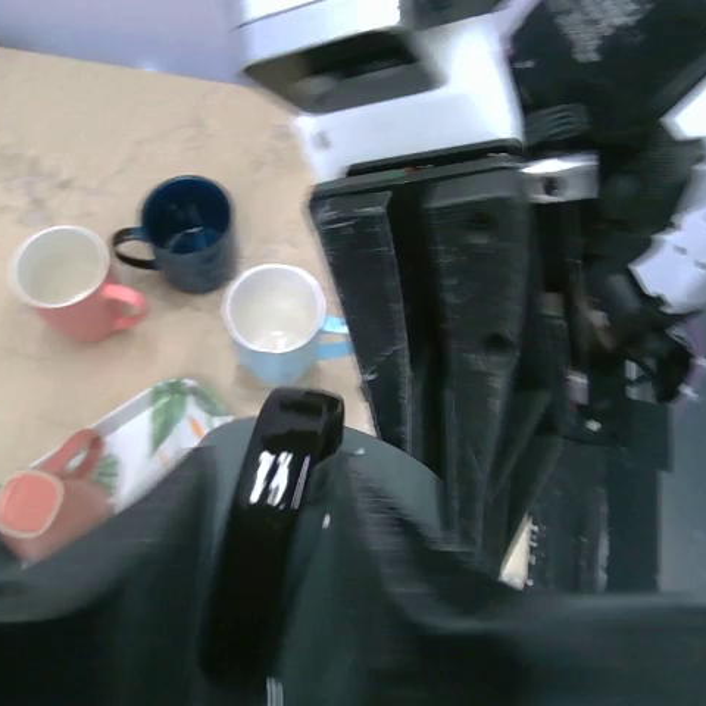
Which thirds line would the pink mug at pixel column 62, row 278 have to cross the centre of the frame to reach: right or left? right
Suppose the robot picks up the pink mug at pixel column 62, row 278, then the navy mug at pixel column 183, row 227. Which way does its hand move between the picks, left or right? right
